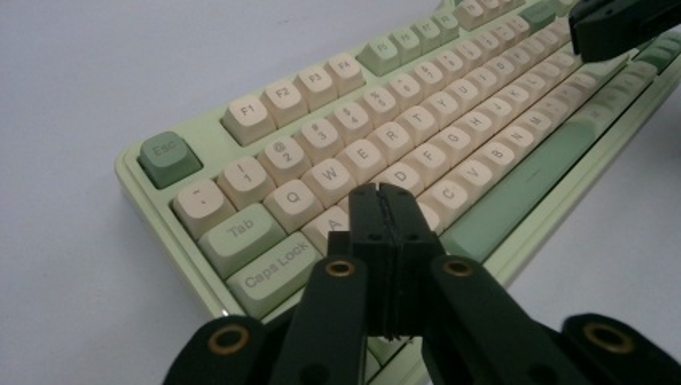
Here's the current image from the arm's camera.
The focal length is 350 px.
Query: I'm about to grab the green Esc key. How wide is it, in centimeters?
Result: 1.9 cm.
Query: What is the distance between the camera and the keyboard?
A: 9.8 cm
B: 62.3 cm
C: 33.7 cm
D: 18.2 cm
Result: D
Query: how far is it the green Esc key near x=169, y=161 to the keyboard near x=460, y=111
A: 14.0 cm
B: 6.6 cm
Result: A
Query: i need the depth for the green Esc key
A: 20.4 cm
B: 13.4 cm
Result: B
